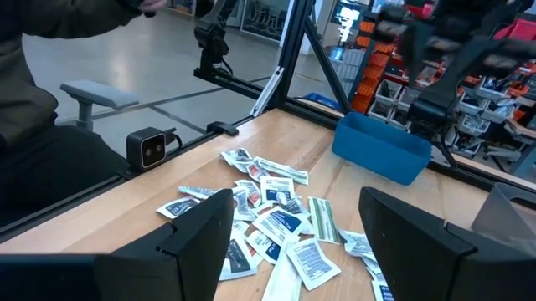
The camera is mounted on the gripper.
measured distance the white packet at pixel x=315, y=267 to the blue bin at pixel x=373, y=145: 30.5 cm
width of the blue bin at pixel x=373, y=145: 17.7 cm
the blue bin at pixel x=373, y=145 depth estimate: 52.7 cm
